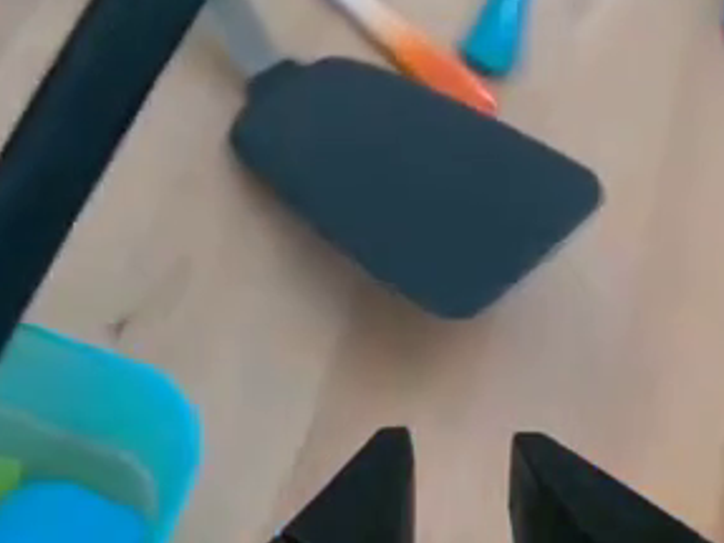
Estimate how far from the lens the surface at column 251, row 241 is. 272 millimetres.
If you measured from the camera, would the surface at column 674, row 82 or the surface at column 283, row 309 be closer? The surface at column 283, row 309.
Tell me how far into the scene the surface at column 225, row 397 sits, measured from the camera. 249 millimetres.
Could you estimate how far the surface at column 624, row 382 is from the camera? 280 millimetres.
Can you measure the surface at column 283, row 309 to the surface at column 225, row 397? 35 millimetres.
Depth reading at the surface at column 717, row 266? 310 millimetres.
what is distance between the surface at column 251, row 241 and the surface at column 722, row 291 177 millimetres.
